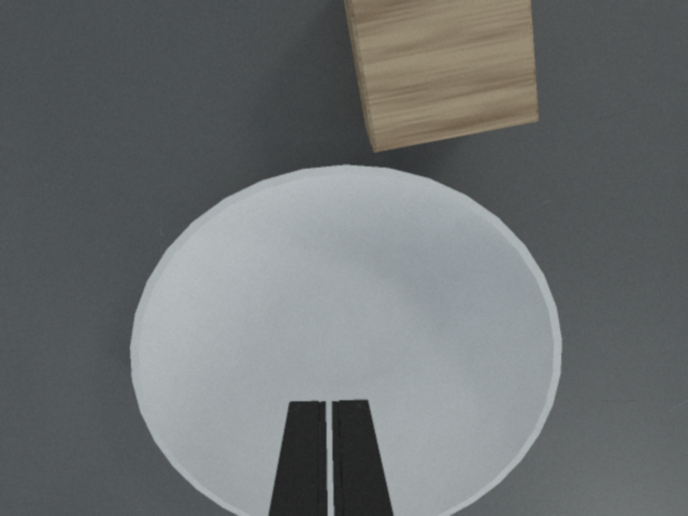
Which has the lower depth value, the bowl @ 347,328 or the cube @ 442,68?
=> The cube
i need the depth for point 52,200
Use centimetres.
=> About 24.8 cm
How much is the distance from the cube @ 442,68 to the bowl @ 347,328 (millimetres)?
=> About 129 mm
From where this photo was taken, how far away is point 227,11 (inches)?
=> About 8.8 in
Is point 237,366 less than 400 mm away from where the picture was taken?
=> Yes
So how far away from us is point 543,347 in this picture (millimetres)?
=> About 230 mm
